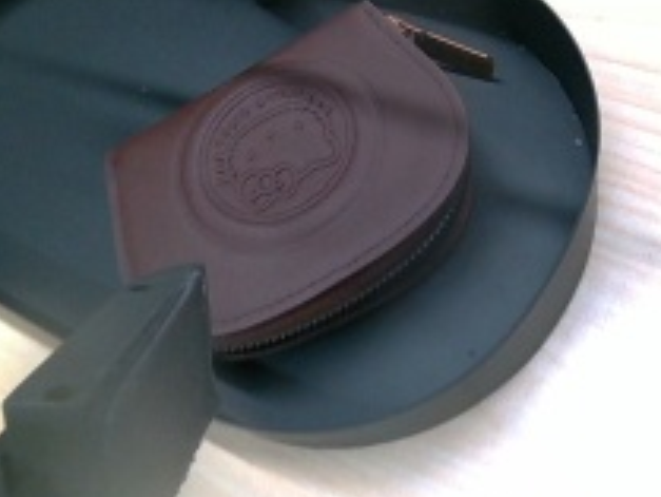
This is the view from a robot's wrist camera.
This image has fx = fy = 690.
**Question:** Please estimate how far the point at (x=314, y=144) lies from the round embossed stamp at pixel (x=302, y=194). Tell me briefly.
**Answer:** Close to 16 millimetres.

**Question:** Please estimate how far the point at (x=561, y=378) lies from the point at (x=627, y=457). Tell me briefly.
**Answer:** Close to 25 millimetres.

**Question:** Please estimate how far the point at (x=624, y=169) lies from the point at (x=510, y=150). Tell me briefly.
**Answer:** Close to 33 millimetres.

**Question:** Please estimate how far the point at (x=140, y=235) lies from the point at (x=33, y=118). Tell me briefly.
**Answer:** Close to 110 millimetres.

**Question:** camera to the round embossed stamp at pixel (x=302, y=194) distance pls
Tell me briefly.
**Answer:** 191 millimetres.

